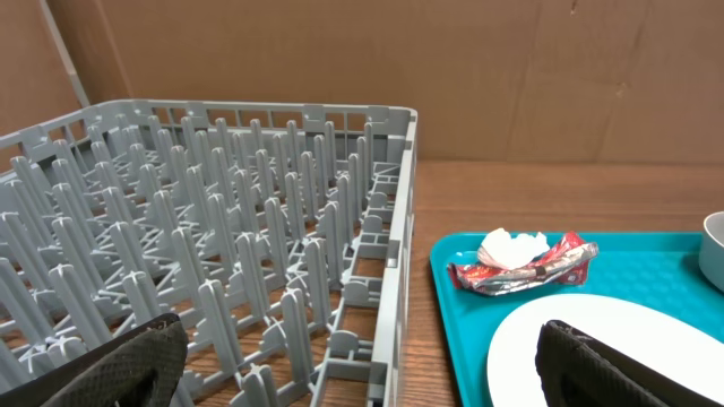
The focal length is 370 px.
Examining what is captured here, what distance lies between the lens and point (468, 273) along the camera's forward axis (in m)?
0.346

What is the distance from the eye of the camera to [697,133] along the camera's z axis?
567 mm

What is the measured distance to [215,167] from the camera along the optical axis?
0.389 m

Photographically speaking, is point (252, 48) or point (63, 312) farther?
point (252, 48)

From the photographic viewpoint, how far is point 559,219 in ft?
1.499

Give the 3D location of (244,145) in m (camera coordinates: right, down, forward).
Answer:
(-0.135, -0.068, 0.421)

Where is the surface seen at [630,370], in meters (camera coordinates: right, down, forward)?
(0.049, 0.030, 0.067)

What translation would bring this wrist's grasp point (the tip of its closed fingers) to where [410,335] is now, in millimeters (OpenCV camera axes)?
(40, 76, 212)

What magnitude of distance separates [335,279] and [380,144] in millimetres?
225

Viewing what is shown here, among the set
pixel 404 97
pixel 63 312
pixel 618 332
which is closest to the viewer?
pixel 618 332

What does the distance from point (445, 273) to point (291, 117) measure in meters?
0.306

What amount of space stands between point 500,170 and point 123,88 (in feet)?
2.081

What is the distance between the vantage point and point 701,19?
0.487 metres

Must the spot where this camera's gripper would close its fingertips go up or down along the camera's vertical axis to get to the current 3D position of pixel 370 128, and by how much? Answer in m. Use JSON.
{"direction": "up", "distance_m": 0.129}

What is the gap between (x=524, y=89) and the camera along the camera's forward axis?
54.8 centimetres

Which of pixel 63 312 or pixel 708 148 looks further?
pixel 708 148

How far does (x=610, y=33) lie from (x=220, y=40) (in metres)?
0.560

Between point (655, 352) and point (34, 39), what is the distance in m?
0.842

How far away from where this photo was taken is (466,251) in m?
0.394

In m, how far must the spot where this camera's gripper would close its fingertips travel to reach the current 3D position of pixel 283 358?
0.218

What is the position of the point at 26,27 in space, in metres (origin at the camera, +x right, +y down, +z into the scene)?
(-0.493, -0.259, 0.534)

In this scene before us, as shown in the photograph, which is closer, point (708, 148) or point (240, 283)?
point (240, 283)

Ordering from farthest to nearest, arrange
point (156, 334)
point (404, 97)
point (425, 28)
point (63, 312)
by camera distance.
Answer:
point (404, 97), point (425, 28), point (63, 312), point (156, 334)

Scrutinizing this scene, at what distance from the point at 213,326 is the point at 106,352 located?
18.2cm

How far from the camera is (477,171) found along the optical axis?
0.582 meters

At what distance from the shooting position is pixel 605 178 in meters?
0.554

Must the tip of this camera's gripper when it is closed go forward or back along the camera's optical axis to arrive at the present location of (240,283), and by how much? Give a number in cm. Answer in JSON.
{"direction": "forward", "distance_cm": 20.7}
